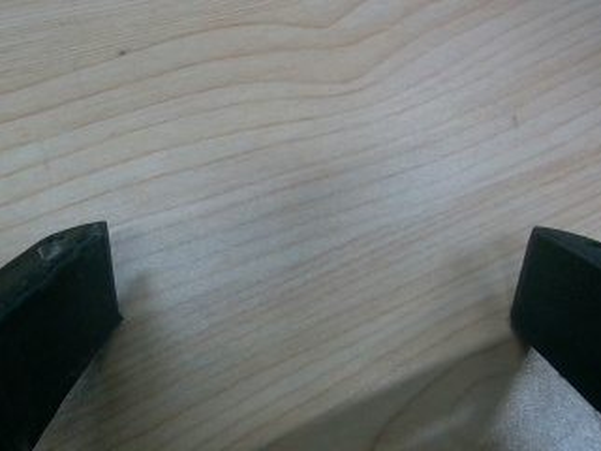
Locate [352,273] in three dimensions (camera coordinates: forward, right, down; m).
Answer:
(0.100, 0.012, 0.012)

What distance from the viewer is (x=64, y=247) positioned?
70 millimetres

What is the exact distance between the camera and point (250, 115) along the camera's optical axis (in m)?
0.12

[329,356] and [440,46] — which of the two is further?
[440,46]

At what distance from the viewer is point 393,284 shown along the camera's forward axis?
0.10 metres

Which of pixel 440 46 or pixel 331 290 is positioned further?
pixel 440 46

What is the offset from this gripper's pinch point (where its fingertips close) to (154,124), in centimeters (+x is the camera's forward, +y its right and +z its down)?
(0.2, -4.5, -3.6)

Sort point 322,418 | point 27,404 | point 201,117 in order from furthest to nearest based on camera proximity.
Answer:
point 201,117 → point 322,418 → point 27,404

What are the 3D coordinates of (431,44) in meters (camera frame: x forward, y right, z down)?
(0.135, 0.042, -0.059)

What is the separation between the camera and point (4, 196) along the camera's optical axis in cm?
10.2

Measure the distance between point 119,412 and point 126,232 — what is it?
42 millimetres

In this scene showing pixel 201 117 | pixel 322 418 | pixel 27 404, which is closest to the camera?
pixel 27 404

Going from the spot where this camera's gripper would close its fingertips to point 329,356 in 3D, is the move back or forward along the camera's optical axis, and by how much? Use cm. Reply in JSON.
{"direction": "back", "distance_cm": 2.1}

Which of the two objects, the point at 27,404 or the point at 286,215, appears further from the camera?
the point at 286,215

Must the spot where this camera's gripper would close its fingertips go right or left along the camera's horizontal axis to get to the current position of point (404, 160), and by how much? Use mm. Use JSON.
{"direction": "right", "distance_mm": 26}

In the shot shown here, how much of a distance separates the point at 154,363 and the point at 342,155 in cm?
7.2

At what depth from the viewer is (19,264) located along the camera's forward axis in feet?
0.21

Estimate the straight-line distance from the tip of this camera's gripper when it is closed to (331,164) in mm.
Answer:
24

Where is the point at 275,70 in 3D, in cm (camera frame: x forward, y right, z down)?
(12.6, -0.8, -4.8)

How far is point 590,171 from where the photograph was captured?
11.8cm

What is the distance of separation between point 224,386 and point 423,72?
0.11m

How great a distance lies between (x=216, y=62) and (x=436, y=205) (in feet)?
0.26

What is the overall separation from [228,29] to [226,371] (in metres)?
0.11

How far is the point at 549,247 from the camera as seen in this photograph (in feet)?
0.26

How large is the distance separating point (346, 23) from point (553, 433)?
0.13 meters

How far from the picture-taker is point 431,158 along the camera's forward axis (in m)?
0.12

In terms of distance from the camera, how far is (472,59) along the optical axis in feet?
0.44
